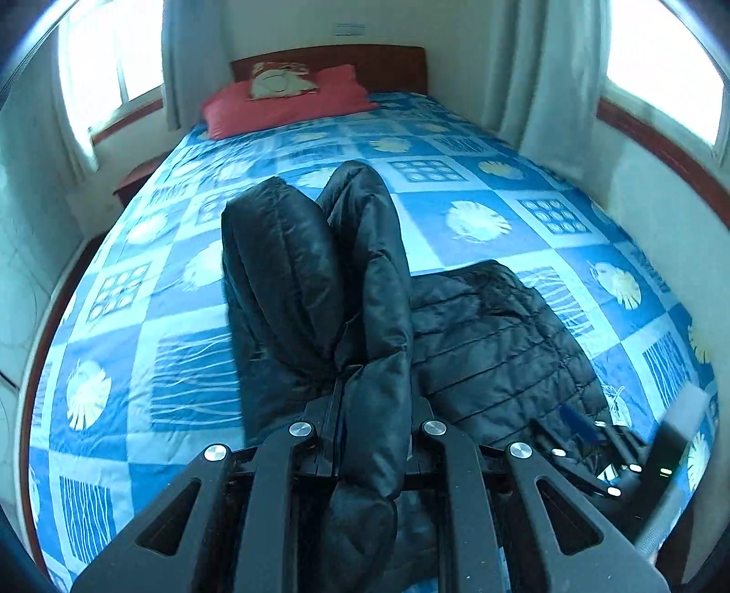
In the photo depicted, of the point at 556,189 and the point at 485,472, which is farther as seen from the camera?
the point at 556,189

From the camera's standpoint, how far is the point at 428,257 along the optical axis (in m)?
0.441

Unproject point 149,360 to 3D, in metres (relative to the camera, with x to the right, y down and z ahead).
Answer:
(-0.316, 0.080, 0.305)

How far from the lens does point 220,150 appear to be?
864 millimetres

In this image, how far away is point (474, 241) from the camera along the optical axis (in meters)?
0.468

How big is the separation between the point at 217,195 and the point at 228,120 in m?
0.730

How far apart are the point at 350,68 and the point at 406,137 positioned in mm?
838

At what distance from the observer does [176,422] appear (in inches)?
10.10

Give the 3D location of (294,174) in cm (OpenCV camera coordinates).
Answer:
(-18.9, -33.1, 64.2)

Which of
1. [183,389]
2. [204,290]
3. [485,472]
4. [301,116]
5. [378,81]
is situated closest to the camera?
[485,472]

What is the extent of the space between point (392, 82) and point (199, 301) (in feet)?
5.485

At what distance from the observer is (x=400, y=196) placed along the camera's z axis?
55.5 cm

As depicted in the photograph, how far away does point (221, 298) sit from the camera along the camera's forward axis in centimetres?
38.3

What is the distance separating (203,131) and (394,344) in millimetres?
1596

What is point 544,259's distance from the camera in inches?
17.26

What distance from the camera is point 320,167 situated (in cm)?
66.5

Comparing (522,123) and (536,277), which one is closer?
(536,277)

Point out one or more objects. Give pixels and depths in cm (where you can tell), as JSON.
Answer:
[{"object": "black quilted puffer jacket", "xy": [493, 347]}, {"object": "low wooden nightstand", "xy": [137, 178]}, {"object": "dark wooden headboard", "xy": [388, 64], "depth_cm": 121.0}, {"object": "red pillow", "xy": [292, 103], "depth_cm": 101.7}]
